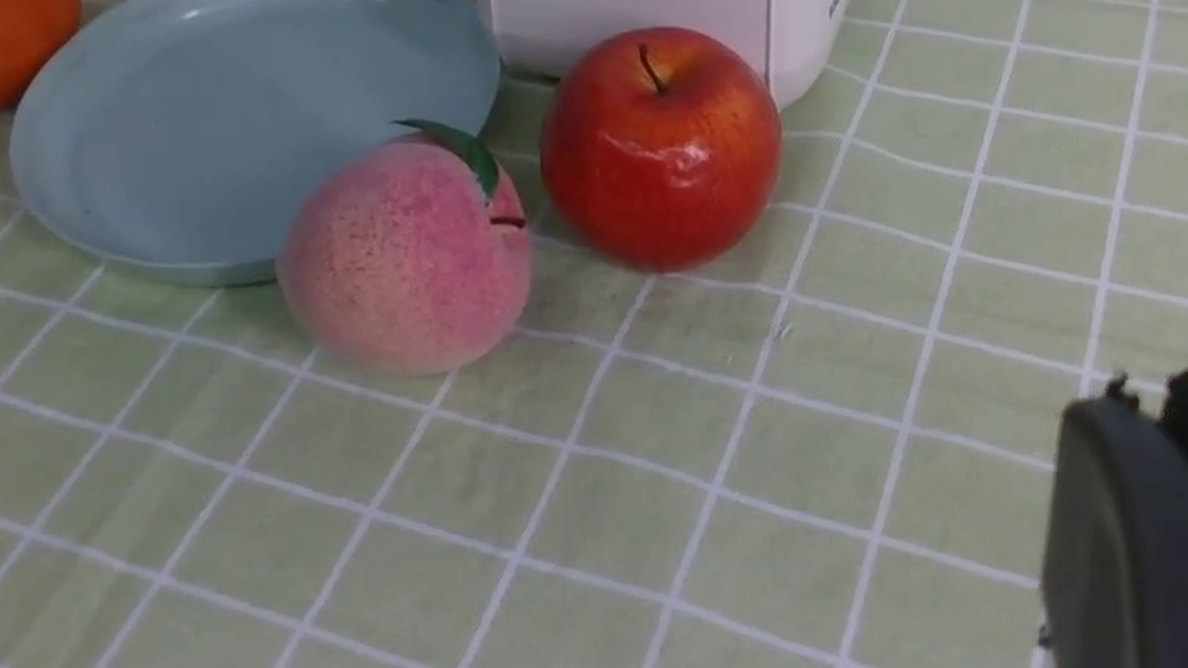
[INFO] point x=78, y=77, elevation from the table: 21 millimeters
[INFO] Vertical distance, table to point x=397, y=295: 55 millimeters
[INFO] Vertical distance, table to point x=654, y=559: 0 millimeters
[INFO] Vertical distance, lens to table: 360 millimeters
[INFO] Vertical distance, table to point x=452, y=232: 64 millimeters
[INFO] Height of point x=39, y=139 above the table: 20 millimeters
